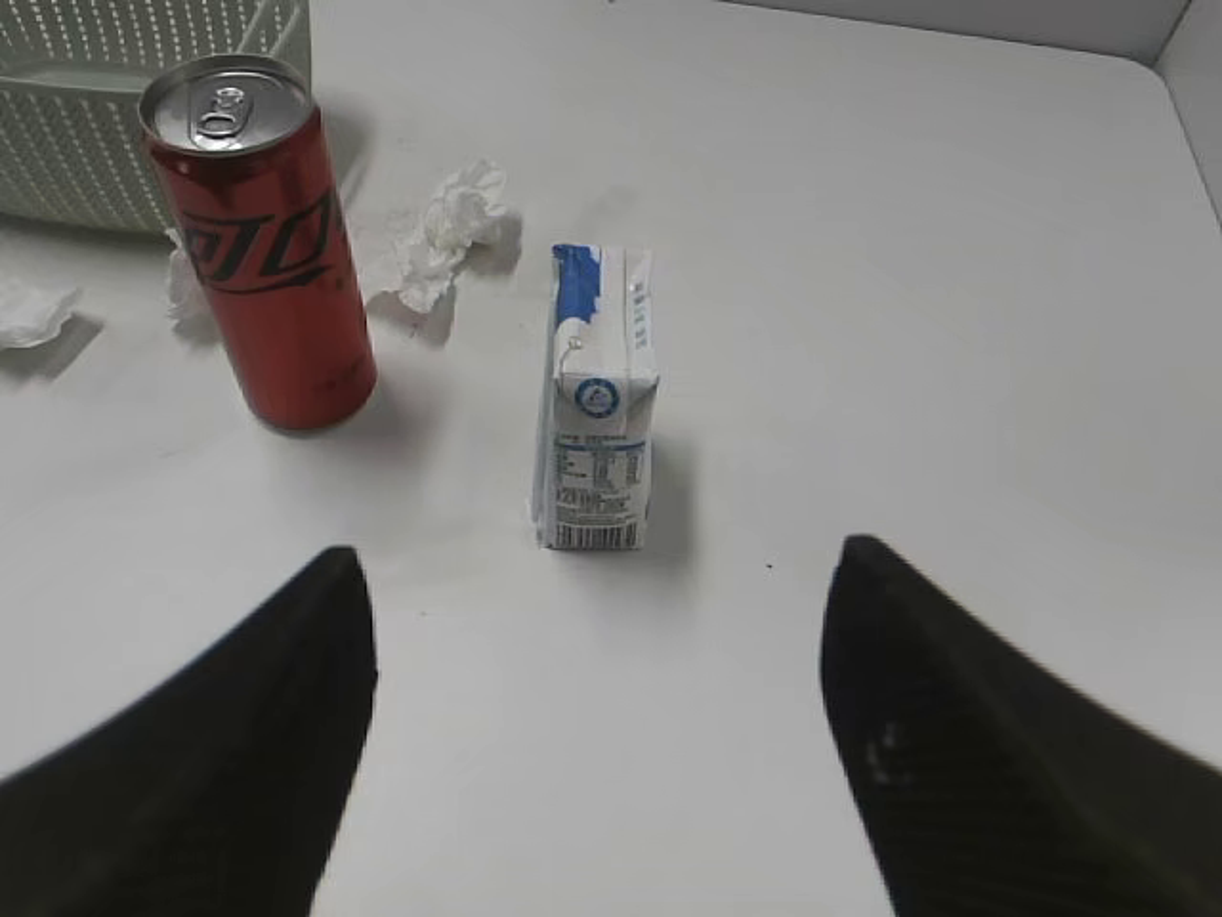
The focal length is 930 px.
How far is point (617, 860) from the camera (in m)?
0.29
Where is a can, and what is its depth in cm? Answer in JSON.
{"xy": [235, 144], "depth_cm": 28.4}
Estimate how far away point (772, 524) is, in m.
0.37
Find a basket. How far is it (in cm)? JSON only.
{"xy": [79, 58], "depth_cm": 53.2}
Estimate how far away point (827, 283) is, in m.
0.46
